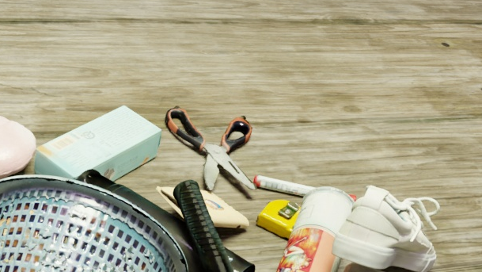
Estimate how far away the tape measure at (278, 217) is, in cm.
96.5
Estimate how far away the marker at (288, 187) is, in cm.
102.2
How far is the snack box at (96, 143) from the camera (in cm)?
98.7
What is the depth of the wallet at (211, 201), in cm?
92.6
